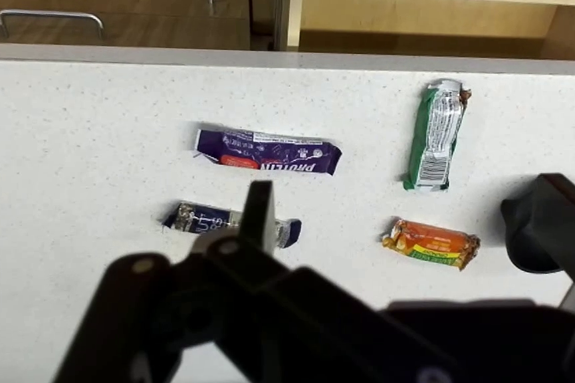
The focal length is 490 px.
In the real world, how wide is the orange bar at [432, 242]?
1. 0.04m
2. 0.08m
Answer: 1. 0.04m
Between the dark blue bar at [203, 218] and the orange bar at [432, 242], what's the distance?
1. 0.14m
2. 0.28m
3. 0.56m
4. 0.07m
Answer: 2. 0.28m
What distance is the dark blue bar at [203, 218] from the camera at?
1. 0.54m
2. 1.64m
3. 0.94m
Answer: 1. 0.54m
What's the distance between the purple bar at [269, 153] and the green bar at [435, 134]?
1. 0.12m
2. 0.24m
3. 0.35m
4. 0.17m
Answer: 4. 0.17m
